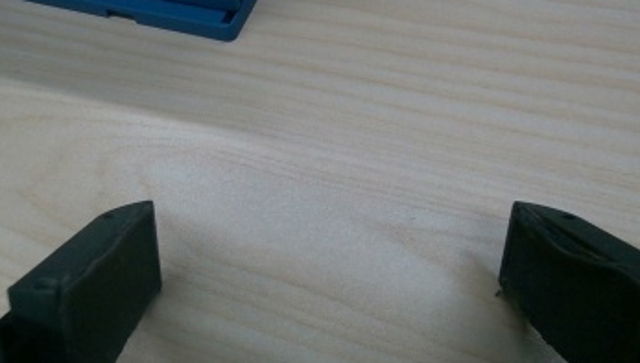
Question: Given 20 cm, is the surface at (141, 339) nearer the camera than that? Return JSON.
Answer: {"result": true}

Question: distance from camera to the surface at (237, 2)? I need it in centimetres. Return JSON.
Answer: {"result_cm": 14.1}

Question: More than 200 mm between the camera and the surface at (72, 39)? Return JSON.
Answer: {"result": false}

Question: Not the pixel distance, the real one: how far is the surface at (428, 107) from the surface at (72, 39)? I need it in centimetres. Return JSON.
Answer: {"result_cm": 12.7}

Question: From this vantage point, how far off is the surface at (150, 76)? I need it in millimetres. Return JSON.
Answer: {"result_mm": 133}

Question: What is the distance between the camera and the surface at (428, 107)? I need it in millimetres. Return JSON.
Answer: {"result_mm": 132}

